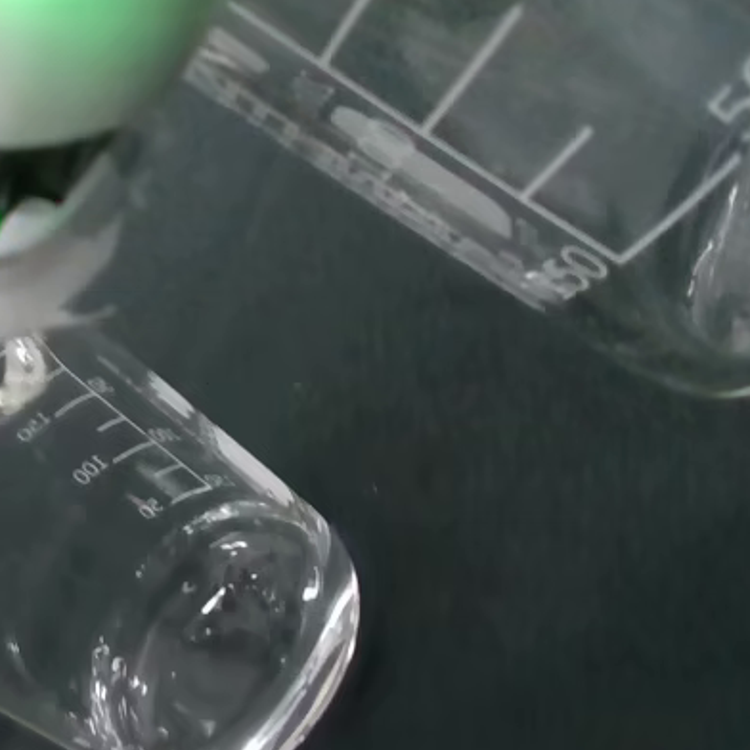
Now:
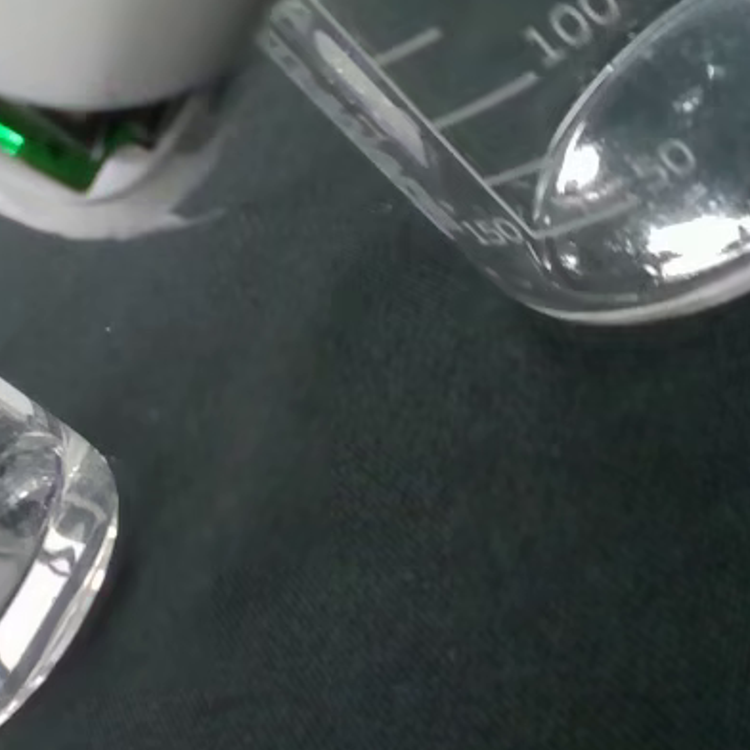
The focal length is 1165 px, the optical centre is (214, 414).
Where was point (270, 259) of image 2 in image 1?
[486, 351]
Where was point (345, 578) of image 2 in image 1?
[647, 703]
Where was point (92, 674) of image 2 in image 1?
[362, 746]
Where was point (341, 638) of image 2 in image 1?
out of view
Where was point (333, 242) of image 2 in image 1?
[562, 350]
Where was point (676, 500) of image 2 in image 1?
out of view
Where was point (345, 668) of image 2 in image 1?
out of view
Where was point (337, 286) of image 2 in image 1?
[576, 399]
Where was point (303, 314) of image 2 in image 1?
[540, 420]
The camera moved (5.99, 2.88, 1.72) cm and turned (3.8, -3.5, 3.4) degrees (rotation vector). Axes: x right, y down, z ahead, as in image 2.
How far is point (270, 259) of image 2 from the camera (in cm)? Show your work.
Match in image 1: (486, 351)
Lens distortion: small
With the camera's turn undone = (486, 351) rotated by (-3.8, 3.5, -3.4) degrees = (560, 410)
Parallax in x = 560 - 270 = 290 px
Pixels from centre = 560 - 214 = 346 px
Depth = (focal length * move right - pixels from centre * move ahead) / parallax = (1165 * 5.99 - 346 * 1.72) / 290 = (6978.35 - 595.12) / 290 = 6383.23 / 290 = 22.0 cm
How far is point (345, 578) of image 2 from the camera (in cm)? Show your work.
Match in image 1: (647, 703)
Lens distortion: small
With the camera's turn undone = (647, 703) rotated by (-3.8, 3.5, -3.4) degrees = (759, 765)
Parallax in x = 759 - 345 = 414 px
Pixels from centre = 759 - 214 = 545 px
Depth = (focal length * move right - pixels from centre * move ahead) / parallax = (1165 * 5.99 - 545 * 1.72) / 414 = (6978.35 - 937.4) / 414 = 6040.95 / 414 = 14.6 cm
